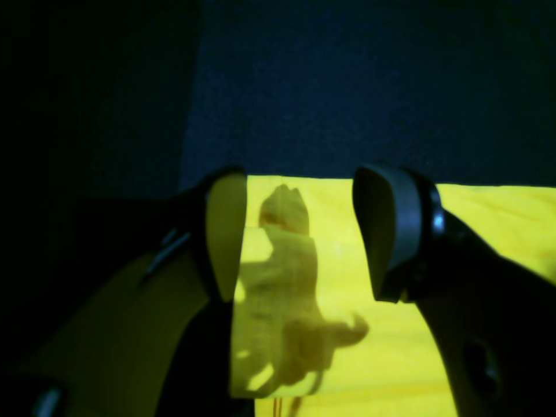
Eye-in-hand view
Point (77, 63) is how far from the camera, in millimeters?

About 221 mm

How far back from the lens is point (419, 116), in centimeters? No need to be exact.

About 23 cm

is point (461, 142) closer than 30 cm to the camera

Yes

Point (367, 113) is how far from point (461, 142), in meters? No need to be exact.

About 0.08 m

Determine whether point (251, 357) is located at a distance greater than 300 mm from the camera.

No

